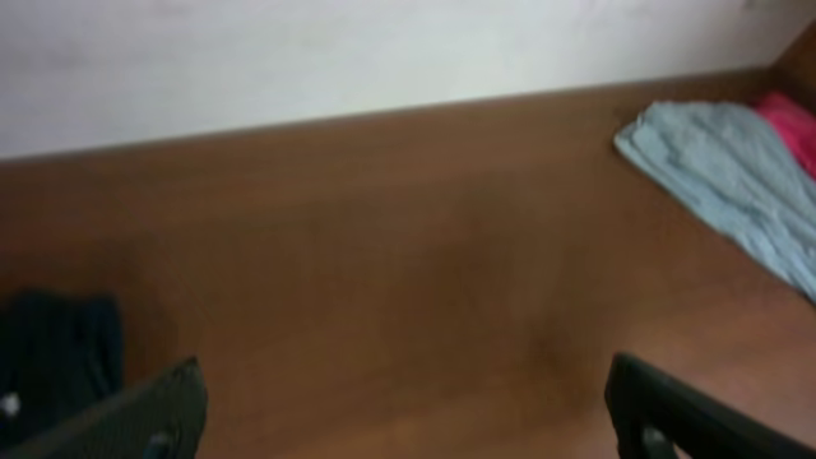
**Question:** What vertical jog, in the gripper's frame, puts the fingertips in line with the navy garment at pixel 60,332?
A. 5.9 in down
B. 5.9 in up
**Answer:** A

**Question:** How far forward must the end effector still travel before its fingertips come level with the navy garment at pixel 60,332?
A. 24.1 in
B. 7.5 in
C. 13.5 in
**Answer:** B

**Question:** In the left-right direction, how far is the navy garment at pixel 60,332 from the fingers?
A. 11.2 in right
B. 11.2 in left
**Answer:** B

